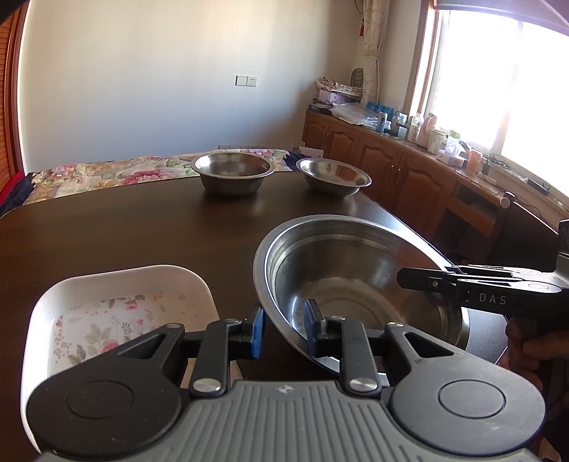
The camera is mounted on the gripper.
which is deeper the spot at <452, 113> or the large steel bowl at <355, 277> spot at <452, 113>
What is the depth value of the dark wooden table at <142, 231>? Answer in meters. 0.28
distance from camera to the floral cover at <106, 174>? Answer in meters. 1.01
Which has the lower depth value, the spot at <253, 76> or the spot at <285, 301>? spot at <285, 301>
